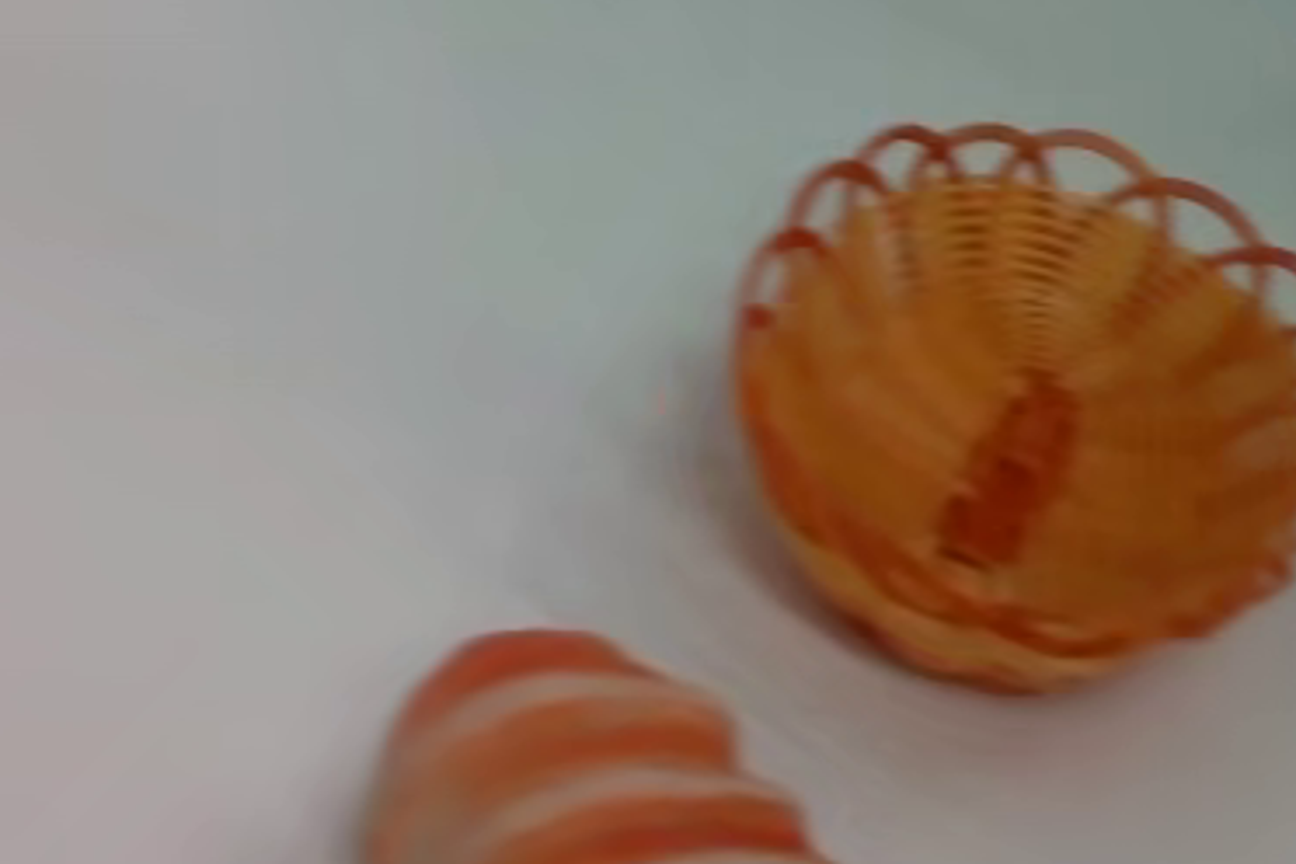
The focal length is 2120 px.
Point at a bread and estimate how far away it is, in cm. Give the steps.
Location: (594, 834)
Edge pixels: (367, 801), (789, 801)
Span in pixels = 789 - 367 = 422 px
Real span ≈ 6.0 cm
Depth = focal length * real span / span in pixels = 2120 * 6.0 / 422 = 30.1 cm
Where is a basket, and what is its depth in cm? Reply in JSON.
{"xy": [823, 489], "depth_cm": 39.4}
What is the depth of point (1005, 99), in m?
0.618
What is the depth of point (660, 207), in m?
0.509
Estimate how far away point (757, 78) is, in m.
0.580
